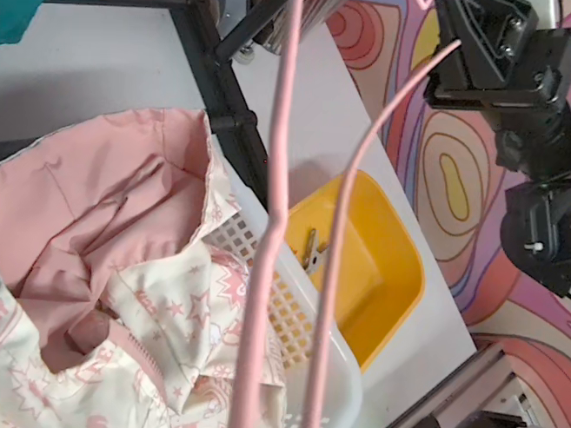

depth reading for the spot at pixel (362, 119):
34.6 inches
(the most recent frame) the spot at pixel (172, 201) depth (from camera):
17.3 inches
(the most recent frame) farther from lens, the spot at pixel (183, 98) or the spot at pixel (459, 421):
the spot at pixel (459, 421)
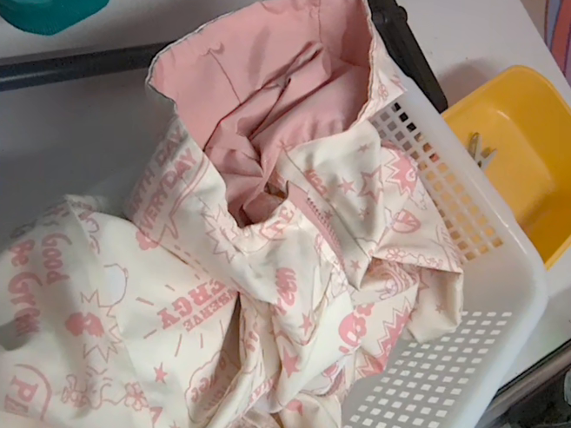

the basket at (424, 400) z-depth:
17.9 inches
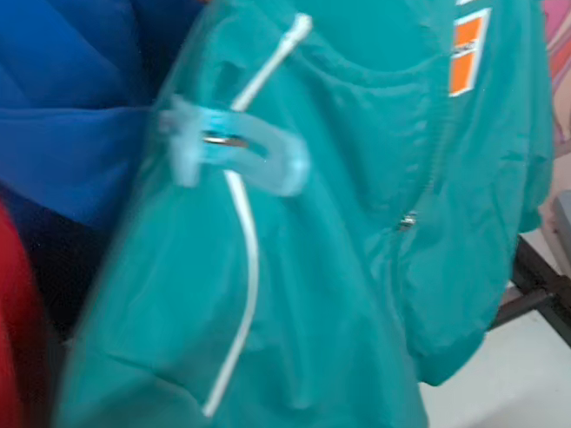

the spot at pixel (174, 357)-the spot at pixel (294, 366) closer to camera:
the spot at pixel (174, 357)
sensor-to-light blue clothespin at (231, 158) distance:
5.9 inches
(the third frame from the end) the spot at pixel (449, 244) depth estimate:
35.9 inches
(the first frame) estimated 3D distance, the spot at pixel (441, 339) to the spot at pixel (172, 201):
19.8 inches
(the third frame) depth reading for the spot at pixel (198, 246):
6.0 inches
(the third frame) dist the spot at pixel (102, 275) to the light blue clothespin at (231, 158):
1.6 inches
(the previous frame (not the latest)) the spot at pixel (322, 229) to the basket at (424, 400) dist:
6.8 inches
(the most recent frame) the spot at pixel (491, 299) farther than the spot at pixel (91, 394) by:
14.2 inches
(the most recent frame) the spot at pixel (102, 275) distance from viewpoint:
5.4 inches
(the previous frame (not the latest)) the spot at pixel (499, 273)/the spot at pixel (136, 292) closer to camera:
the spot at pixel (136, 292)
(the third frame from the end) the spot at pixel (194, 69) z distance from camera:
27.0 inches
